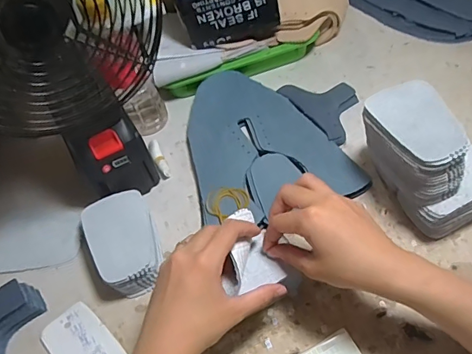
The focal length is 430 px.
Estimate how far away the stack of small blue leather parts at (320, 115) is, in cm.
57.4
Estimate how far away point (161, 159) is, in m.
0.546
